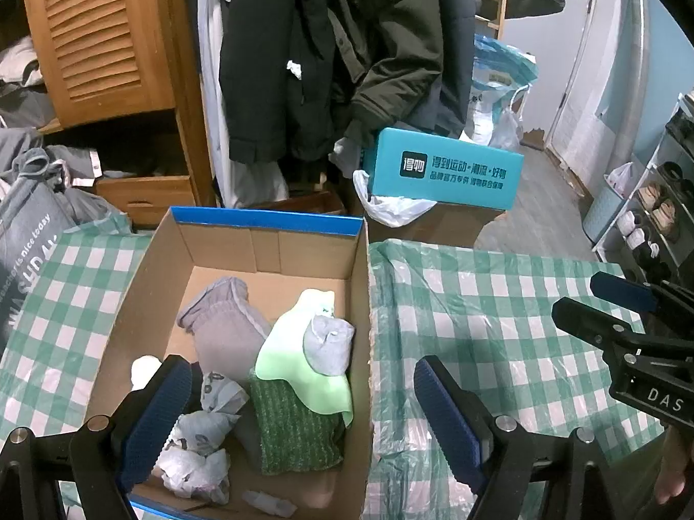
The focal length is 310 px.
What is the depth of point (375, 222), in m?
0.695
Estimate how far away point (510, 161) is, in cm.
53.5
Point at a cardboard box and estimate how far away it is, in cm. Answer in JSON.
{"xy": [415, 165], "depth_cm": 55.1}
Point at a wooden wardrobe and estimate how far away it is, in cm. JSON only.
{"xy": [122, 73], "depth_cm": 52.8}
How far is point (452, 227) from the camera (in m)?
0.675
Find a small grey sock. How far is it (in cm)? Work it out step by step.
Location: (327, 338)
Endpoints: (322, 374), (331, 317)
Size in pixels = √((331 - 322)² + (374 - 317)²) = 58 px
Real size ≈ 6.0 cm
Distance = focal length · real size / size in pixels = 310 · 6.0 / 58 = 32.1 cm
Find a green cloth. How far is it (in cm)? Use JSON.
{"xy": [298, 438], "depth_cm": 25.7}
